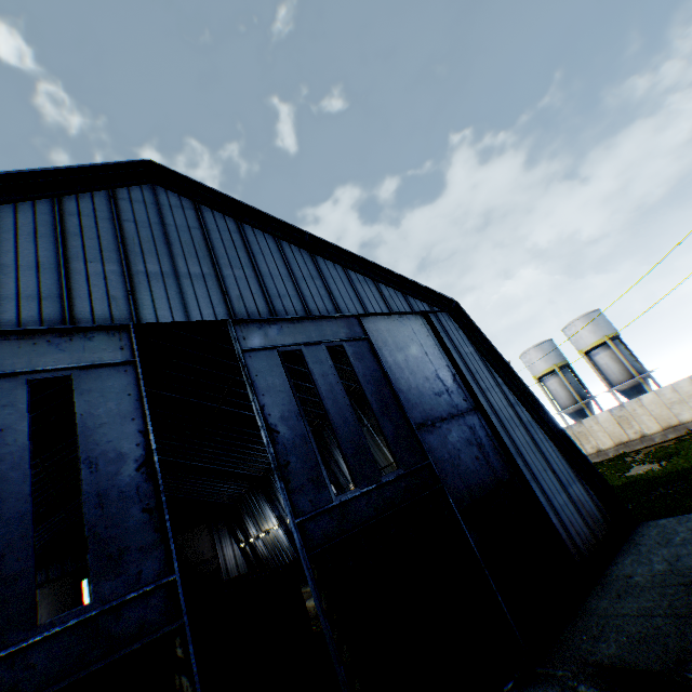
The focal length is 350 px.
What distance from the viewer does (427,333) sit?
556 inches

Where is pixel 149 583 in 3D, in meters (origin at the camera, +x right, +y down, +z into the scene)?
(-3.35, 4.06, 5.91)

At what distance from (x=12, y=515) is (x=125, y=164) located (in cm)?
999

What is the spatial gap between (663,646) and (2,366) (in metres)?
14.3

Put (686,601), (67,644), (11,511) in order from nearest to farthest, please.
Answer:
(67,644), (11,511), (686,601)

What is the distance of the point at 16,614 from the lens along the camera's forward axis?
5.05 metres

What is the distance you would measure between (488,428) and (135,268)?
12453mm

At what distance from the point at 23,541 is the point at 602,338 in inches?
1696

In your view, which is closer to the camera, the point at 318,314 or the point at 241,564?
the point at 318,314

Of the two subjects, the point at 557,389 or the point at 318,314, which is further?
the point at 557,389

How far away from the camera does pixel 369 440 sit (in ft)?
75.2

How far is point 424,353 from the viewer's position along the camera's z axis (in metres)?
13.3

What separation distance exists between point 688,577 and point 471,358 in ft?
28.4

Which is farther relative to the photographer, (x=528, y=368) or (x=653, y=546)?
(x=528, y=368)

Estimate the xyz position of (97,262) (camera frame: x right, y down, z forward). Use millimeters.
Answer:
(-6376, -2153, 8891)

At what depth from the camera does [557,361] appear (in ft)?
128

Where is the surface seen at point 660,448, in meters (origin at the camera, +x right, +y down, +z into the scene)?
(22.33, 7.26, 24.59)

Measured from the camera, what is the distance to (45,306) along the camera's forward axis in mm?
7707

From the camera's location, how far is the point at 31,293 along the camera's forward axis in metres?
7.71

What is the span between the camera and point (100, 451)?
6598mm

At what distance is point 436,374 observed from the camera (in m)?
12.9

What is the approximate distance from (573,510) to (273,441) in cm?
1134

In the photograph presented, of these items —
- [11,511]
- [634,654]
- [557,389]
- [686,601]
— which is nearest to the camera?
[11,511]
